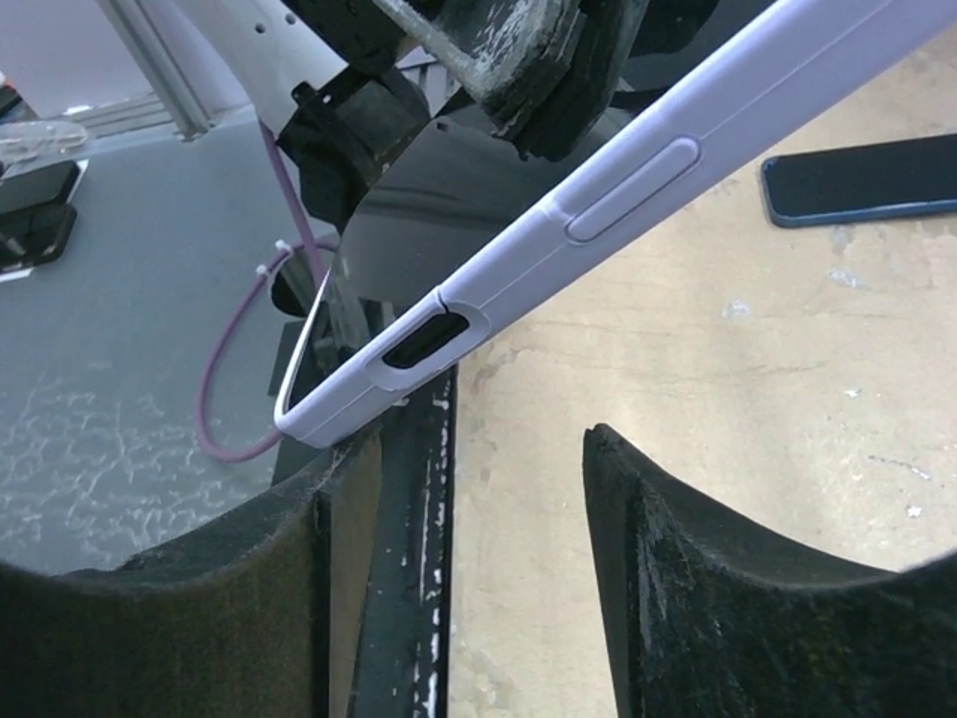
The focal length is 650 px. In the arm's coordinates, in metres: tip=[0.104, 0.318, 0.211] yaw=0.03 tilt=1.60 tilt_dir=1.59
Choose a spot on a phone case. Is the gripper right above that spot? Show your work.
Phone case: at (817, 45)
Spot straight below the gripper: (480, 436)
Offset right in the picture ≈ 0.054 m
Offset up in the picture ≈ -0.022 m (measured parallel to the ground, though from here the point appears above the landing spot)
Picture right, in the arm's axes = (cos(yaw), sin(yaw)) = (cos(0.03), sin(0.03)) = (1.000, 0.030)
Picture up, in the arm's axes = (-sin(yaw), cos(yaw)) = (-0.030, 1.000)
Move = offset right × picture right + offset up × picture up = 0.054 × (1.000, 0.030) + (-0.022) × (-0.030, 1.000) = (0.055, -0.020) m
New position = tip + move = (0.104, 0.318) + (0.055, -0.020) = (0.159, 0.298) m
Distance to move = √(0.055² + (-0.020)²) = 0.059 m
Lined up (within 0.02 m)? 0.059 ≥ 0.02, so no
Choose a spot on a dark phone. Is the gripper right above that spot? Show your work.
Dark phone: at (930, 175)
Spot straight below the gripper: (480, 436)
Offset right in the picture ≈ 0.260 m
Offset up in the picture ≈ 0.283 m
Picture right, in the arm's axes = (cos(yaw), sin(yaw)) = (cos(0.03), sin(0.03)) = (1.000, 0.030)
Picture up, in the arm's axes = (-sin(yaw), cos(yaw)) = (-0.030, 1.000)
Move = offset right × picture right + offset up × picture up = 0.260 × (1.000, 0.030) + 0.283 × (-0.030, 1.000) = (0.252, 0.291) m
New position = tip + move = (0.104, 0.318) + (0.252, 0.291) = (0.356, 0.609) m
Distance to move = √(0.252² + 0.291²) = 0.385 m
Lined up (within 0.02 m)? 0.385 ≥ 0.02, so no
